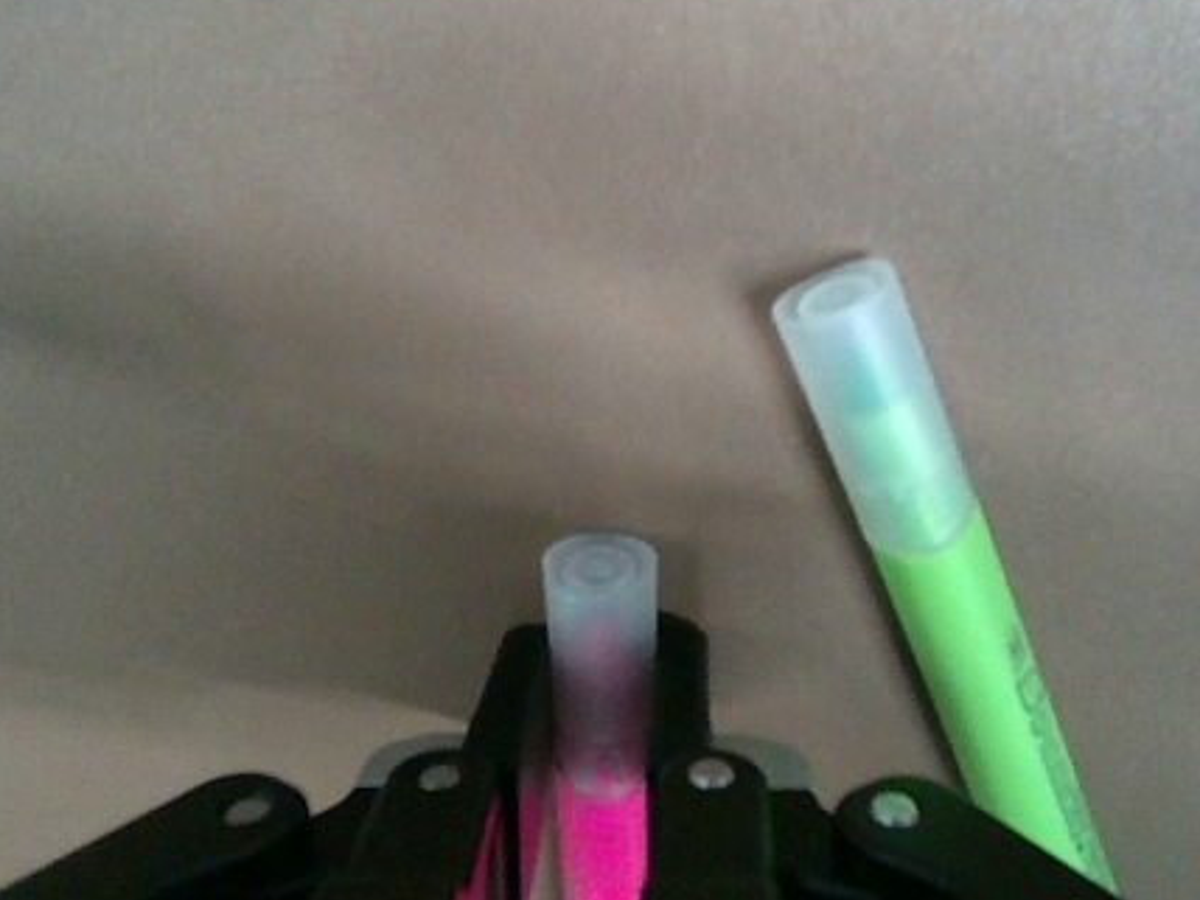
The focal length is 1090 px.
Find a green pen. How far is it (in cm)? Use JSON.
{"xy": [960, 587], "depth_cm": 13.7}
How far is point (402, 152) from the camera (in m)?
0.127
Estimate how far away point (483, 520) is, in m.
0.147
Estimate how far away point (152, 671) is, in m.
0.157
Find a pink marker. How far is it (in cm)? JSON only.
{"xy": [598, 766], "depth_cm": 14.7}
